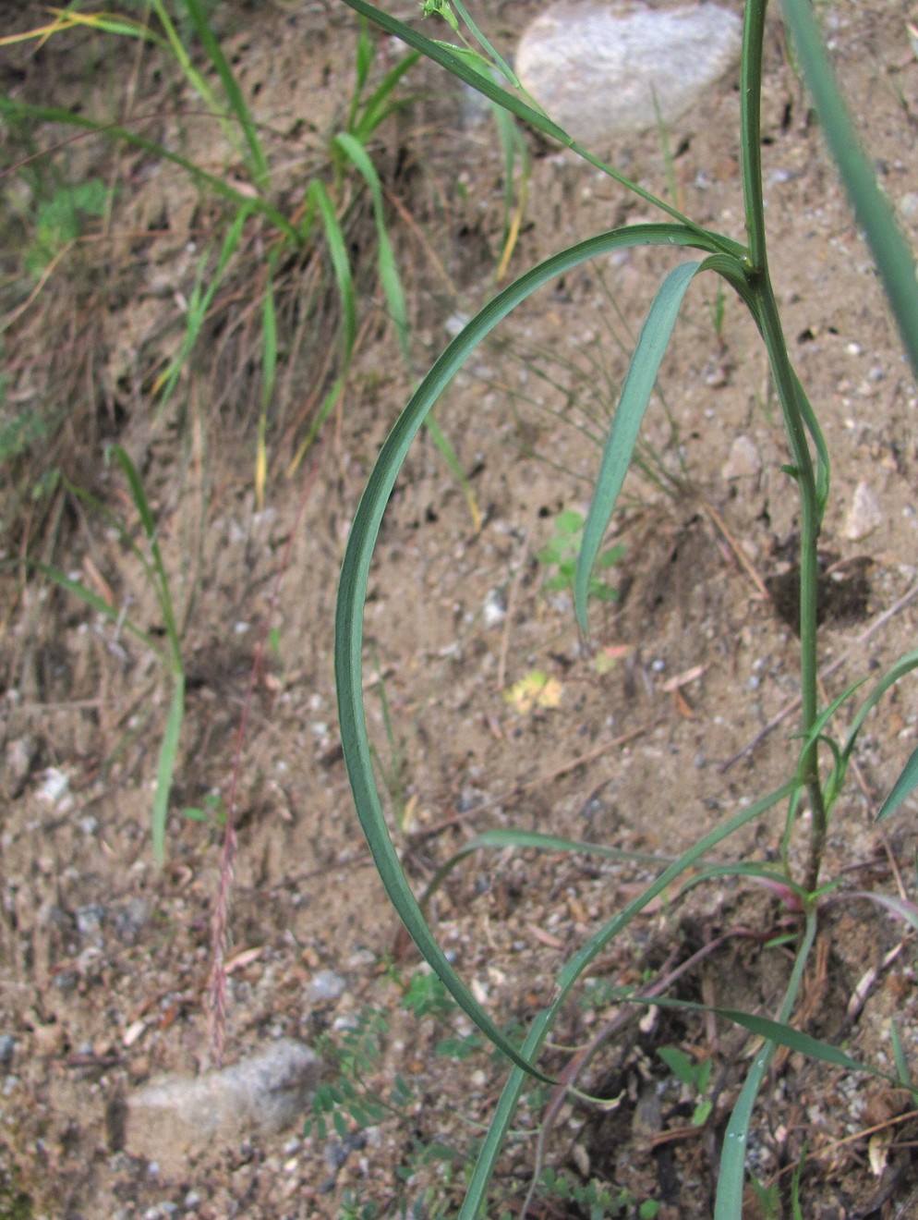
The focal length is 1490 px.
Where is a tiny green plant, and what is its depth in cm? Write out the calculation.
Position in the image: (571, 557)
Edge pixels: (555, 518), (611, 601)
Size in the image = √((611 − 555)² + (601 − 518)²) = 100 px
Physical size ≈ 3.1 cm
Distance from the camera = focal length × physical size ÷ size in the image = 1490 × 3.1 ÷ 100 = 46.2 cm
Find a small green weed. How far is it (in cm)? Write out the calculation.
Position in the image: (64, 220)
Edge pixels: (26, 269), (100, 178)
Size in the image = √((100 − 26)² + (269 − 178)²) = 117 px
Physical size ≈ 4.6 cm
Distance from the camera = focal length × physical size ÷ size in the image = 1490 × 4.6 ÷ 117 = 58.6 cm
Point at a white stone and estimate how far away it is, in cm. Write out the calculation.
Position in the image: (216, 1106)
Edge pixels: (111, 1140), (319, 1070)
Size in the image = √((319 − 111)² + (1140 − 1070)²) = 219 px
Physical size ≈ 6.2 cm
Distance from the camera = focal length × physical size ÷ size in the image = 1490 × 6.2 ÷ 219 = 42.2 cm
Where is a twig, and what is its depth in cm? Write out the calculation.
Position in the image: (510, 616)
Edge pixels: (498, 689), (523, 538)
Size in the image = √((523 − 498)² + (689 − 538)²) = 153 px
Physical size ≈ 5.0 cm
Distance from the camera = focal length × physical size ÷ size in the image = 1490 × 5.0 ÷ 153 = 48.7 cm
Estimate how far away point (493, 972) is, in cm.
42.2
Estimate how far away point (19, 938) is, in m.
0.47
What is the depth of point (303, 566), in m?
0.52
